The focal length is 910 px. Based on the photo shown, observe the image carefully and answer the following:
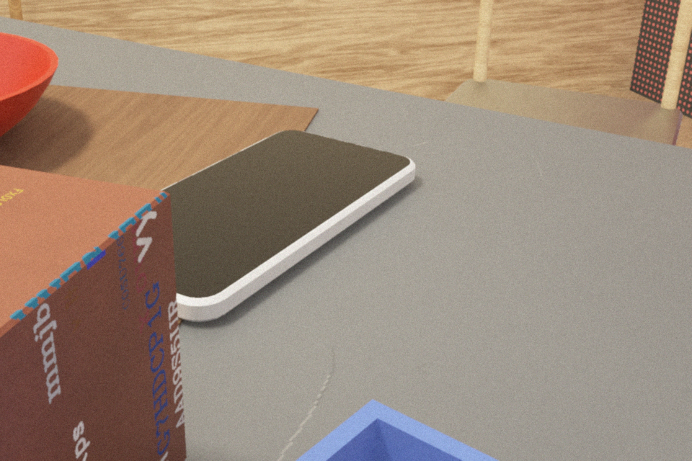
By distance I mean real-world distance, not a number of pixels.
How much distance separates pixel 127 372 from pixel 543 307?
153 mm

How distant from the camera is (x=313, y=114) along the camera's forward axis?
44.8 cm

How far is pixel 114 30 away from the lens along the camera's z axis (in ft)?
8.497

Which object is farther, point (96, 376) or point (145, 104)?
point (145, 104)

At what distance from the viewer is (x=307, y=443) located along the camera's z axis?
0.753 feet

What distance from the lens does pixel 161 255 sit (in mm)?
189

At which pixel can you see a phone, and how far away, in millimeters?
(270, 213), 326 millimeters

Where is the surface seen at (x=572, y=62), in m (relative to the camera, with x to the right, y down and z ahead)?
(0.810, -0.601, 3.259)

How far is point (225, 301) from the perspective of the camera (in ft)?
0.906

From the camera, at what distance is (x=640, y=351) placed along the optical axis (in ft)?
0.890

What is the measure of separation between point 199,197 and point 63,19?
7.788 feet

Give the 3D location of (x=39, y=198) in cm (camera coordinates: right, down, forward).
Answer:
(-6.2, -0.6, 18.3)

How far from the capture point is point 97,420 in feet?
0.571

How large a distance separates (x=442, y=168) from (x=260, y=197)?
92 mm

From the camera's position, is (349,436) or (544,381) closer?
(349,436)

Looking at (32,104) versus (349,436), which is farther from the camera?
(32,104)

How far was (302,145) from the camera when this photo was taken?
38.7 cm

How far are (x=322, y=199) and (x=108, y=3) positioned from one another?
2.391m
